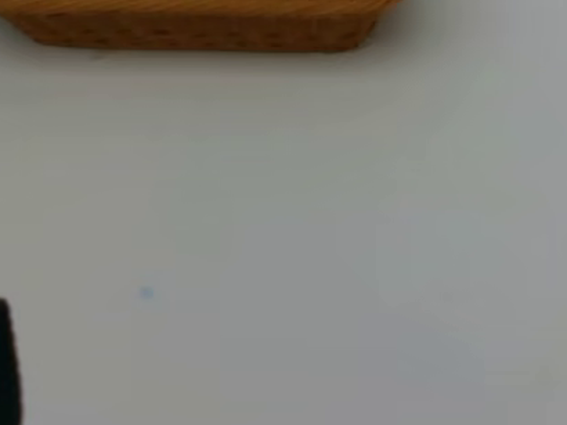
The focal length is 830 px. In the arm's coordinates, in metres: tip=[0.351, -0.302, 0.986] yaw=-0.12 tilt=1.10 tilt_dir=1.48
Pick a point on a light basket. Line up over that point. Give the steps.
Light basket: at (186, 31)
Spot straight below the gripper: below the picture
Offset right in the picture ≈ -0.094 m
Offset up in the picture ≈ 0.329 m
Picture right, in the arm's axes = (cos(yaw), sin(yaw)) = (cos(-0.12), sin(-0.12)) = (0.993, -0.120)
Picture up, in the arm's axes = (-sin(yaw), cos(yaw)) = (0.120, 0.993)
Move = offset right * picture right + offset up * picture up = -0.094 * (0.993, -0.120) + 0.329 * (0.120, 0.993) = (-0.054, 0.338) m
Goal = tip + move = (0.351, -0.302) + (-0.054, 0.338) = (0.297, 0.036) m
Distance to move = sqrt((-0.054)^2 + 0.338^2) = 0.342 m
Lined up already (within 0.02 m)? 0.342 >= 0.02, so no
